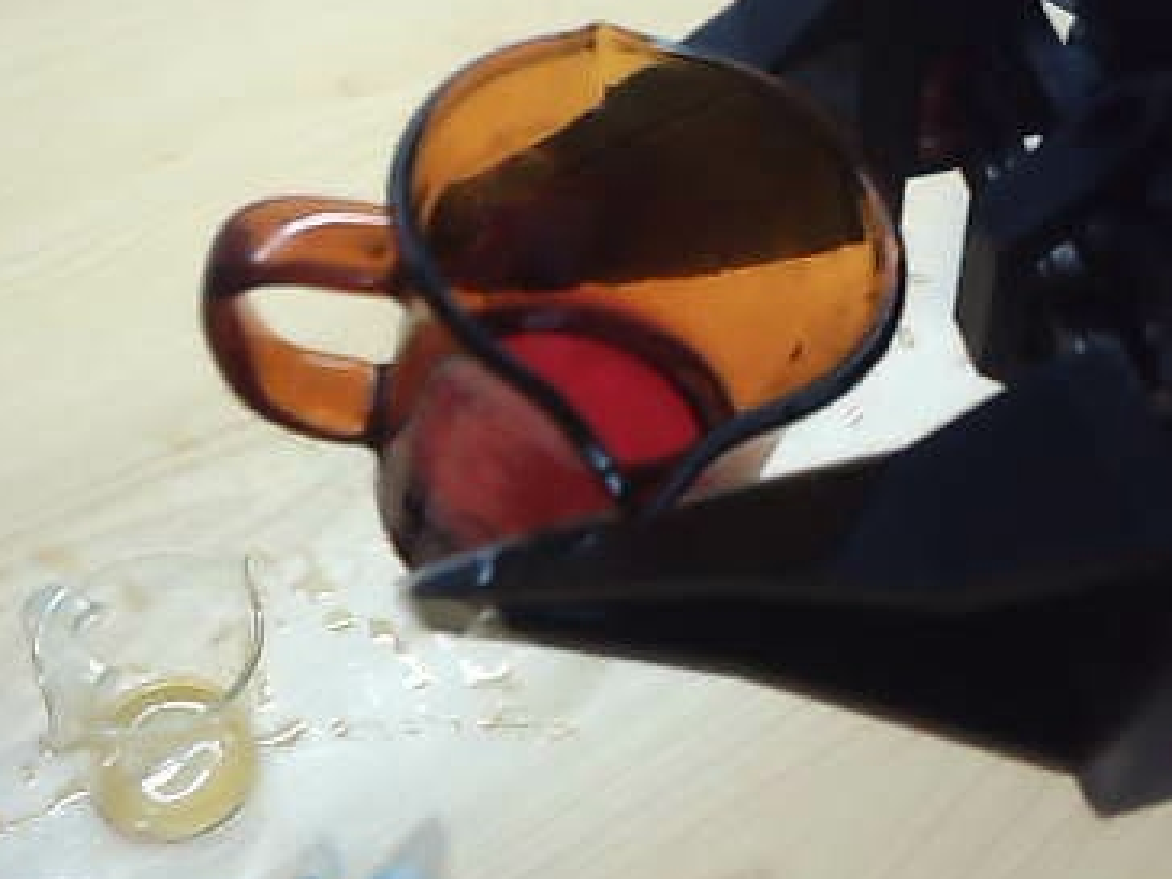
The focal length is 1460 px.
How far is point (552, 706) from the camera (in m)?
0.45
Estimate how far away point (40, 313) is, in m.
0.56
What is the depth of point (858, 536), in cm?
15.4
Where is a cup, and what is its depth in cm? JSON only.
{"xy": [632, 243], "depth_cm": 19.1}
